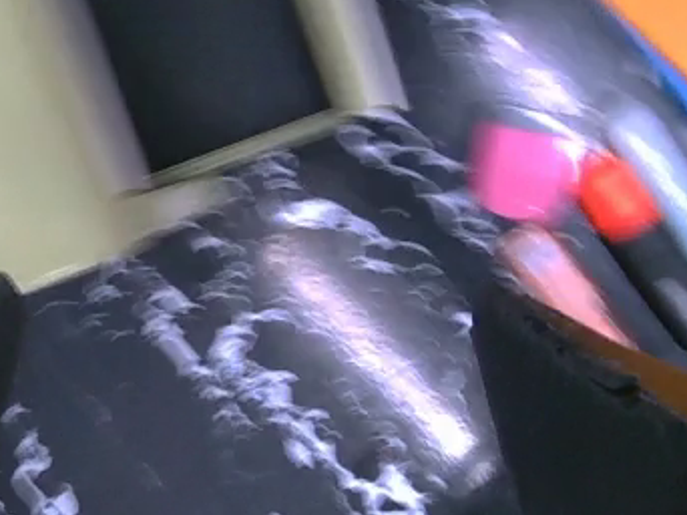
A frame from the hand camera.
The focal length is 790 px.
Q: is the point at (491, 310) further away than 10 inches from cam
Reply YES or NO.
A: NO
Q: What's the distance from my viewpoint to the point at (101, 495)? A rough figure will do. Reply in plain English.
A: Seen from the camera, the point at (101, 495) lies at a depth of 17 inches.
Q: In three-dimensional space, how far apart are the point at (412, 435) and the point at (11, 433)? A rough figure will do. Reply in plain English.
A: The 3D distance between the point at (412, 435) and the point at (11, 433) comes to 9 inches.
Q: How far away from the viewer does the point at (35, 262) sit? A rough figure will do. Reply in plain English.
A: In this image, the depth of the point at (35, 262) is roughly 9 inches.
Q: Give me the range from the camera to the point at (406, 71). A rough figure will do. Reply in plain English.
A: In camera coordinates, the point at (406, 71) has a depth of 15 inches.
